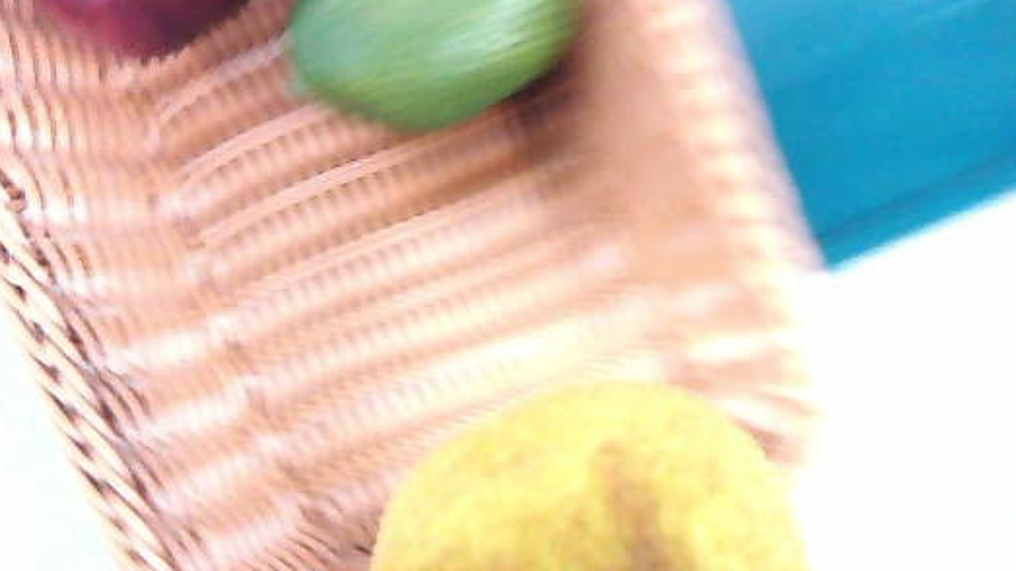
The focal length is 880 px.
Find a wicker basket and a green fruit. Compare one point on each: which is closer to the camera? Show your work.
Wicker basket: at (269, 292), depth ≈ 28.0 cm
Green fruit: at (428, 20), depth ≈ 22.8 cm
Compare the depths: 22.8 < 28.0
Closer to the camera: green fruit
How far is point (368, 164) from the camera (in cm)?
27.9
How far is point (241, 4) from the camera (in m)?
0.270
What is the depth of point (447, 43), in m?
0.231
